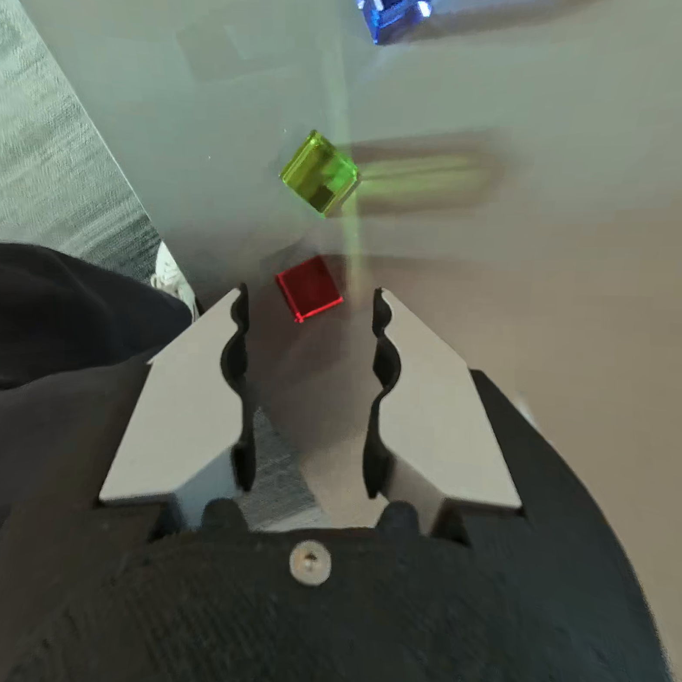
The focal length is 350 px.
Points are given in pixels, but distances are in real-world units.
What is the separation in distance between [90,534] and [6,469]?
15.0cm

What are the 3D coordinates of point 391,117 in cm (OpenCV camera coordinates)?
(2.3, -10.6, 16.0)

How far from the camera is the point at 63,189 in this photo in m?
0.795

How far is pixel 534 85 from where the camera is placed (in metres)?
0.157

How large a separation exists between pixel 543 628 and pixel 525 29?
0.208 meters

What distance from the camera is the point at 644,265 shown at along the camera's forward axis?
0.178 meters

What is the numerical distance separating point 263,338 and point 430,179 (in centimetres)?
11.6

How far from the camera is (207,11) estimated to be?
147 millimetres

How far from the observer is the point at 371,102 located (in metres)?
0.159

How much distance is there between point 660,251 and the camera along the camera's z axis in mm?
176

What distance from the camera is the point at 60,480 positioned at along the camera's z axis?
61mm

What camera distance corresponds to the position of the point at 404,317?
114 mm

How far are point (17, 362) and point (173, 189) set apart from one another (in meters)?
0.175

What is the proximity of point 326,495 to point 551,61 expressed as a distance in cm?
24.5

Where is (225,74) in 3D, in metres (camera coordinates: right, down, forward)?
(-0.056, -0.128, 0.154)

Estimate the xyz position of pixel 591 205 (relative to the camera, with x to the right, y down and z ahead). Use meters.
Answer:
(0.116, -0.065, 0.171)

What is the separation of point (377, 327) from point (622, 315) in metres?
0.136

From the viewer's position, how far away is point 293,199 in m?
0.170
